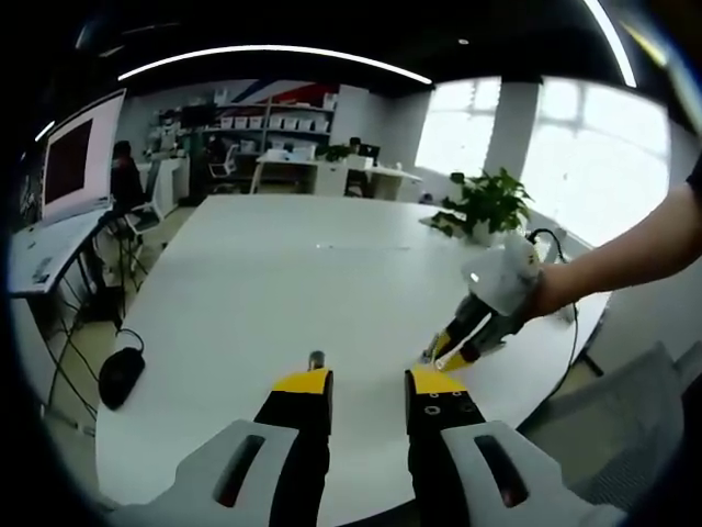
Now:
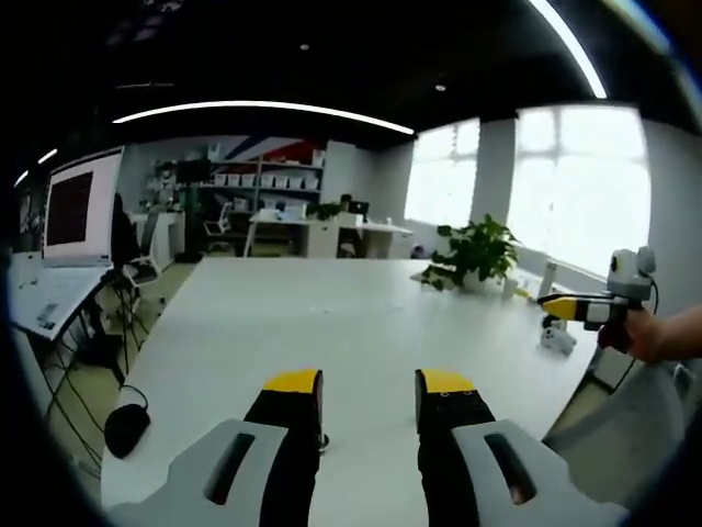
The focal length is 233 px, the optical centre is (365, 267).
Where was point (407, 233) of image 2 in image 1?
[416, 179]
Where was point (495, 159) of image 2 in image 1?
[514, 118]
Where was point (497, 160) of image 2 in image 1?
[516, 120]
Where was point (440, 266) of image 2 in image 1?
[450, 212]
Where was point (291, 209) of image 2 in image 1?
[299, 150]
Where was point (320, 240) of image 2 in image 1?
[328, 181]
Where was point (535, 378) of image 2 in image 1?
[538, 339]
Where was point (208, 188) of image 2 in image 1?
[214, 131]
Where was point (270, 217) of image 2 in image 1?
[277, 158]
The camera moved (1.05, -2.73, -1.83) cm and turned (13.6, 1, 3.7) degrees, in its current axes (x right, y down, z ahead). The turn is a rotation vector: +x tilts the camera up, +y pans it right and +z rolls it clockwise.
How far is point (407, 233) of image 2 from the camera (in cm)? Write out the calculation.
Match in image 1: (416, 179)
Lens distortion: small
Without the rotation = (416, 179) rotated by (-13.6, -1, -3.7) degrees = (405, 235)
Parallax in x = 405 − 407 = -2 px, too small to triangulate
Depth by eye ≈ 337.3 cm
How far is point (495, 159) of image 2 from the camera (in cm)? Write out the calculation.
Match in image 1: (514, 118)
Lens distortion: too large to triangulate
Depth by eye ≈ 241.8 cm
